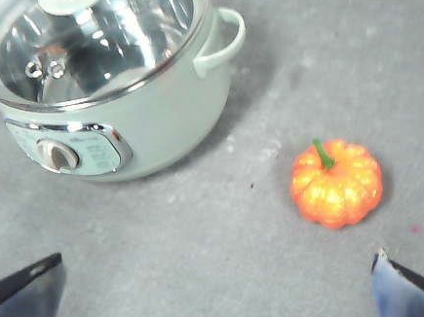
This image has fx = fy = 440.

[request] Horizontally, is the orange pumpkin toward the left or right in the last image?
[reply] right
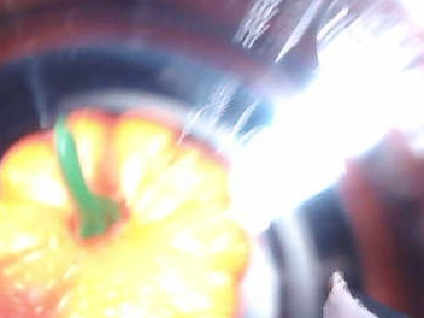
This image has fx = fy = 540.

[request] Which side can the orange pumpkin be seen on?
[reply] left
